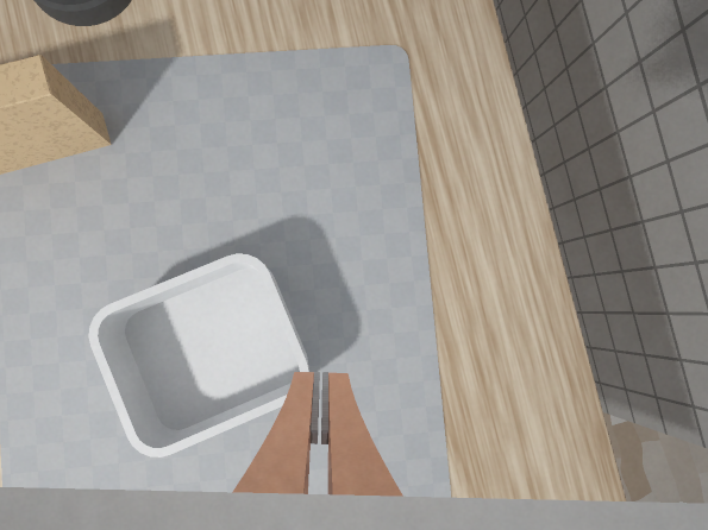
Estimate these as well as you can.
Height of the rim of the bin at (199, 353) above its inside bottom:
4.5 cm
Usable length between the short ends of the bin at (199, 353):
11.6 cm
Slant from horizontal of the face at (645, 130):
90 degrees
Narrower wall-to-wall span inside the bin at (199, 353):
9.6 cm
